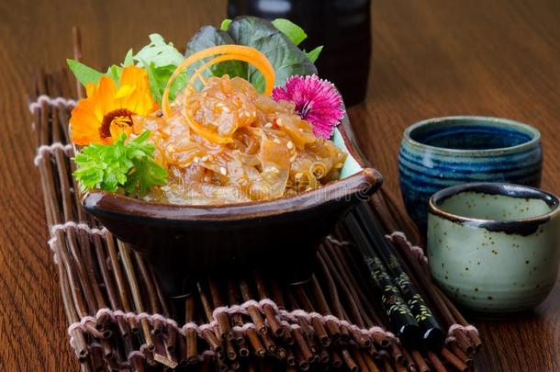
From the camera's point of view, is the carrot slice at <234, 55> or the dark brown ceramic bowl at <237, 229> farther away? The carrot slice
